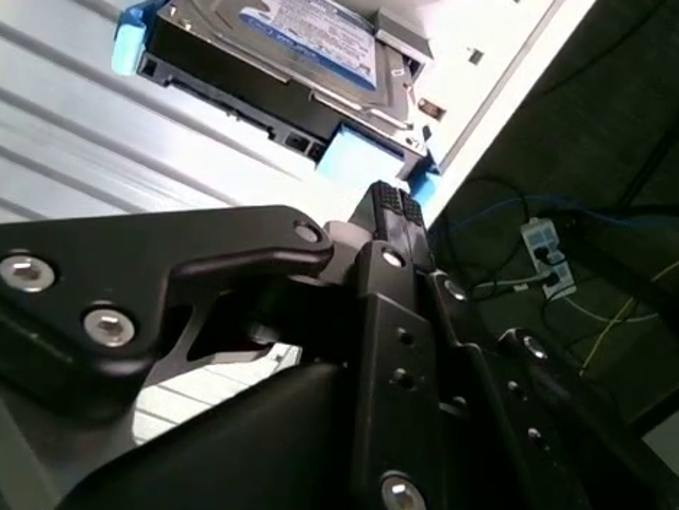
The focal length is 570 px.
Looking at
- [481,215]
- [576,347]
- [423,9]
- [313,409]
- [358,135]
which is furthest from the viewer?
[576,347]

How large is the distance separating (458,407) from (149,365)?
0.170ft

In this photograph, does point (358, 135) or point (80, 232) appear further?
point (358, 135)

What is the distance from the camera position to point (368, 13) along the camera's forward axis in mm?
315

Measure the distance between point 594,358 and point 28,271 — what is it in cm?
165.4

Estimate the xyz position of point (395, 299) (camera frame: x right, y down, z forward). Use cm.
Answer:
(1.1, 0.9, 11.2)

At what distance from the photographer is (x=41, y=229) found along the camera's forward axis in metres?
0.080

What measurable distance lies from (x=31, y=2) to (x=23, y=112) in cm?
6.9

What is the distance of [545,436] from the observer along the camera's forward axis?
8.5 cm

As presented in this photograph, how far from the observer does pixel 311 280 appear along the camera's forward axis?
112 millimetres

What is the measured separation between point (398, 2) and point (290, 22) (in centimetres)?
10.0

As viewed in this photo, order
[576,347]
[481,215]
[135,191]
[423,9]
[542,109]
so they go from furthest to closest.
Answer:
1. [576,347]
2. [481,215]
3. [542,109]
4. [135,191]
5. [423,9]

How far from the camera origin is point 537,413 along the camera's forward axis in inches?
3.55

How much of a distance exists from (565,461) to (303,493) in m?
0.040

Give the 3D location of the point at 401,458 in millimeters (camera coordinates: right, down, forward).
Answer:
(8, 25, 70)

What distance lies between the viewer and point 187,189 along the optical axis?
390 mm

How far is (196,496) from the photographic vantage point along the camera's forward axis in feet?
0.203

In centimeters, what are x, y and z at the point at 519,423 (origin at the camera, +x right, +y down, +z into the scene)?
(2.7, 2.5, 8.5)

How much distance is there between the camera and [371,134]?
19.9 centimetres

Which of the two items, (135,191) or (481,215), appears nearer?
(135,191)

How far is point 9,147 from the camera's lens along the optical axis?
0.377 metres

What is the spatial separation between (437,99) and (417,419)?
0.988ft
